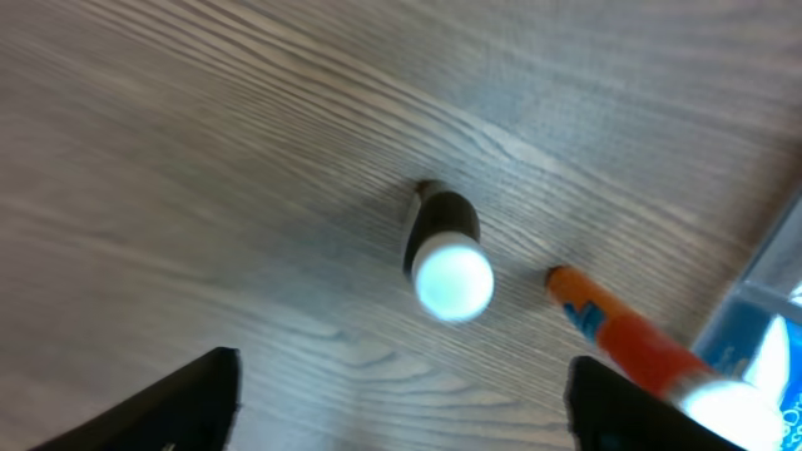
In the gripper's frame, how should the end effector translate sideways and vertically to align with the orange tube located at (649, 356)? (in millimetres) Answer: 101 millimetres right, 47 millimetres down
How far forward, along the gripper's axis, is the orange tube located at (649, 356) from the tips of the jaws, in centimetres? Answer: ~5.4 centimetres
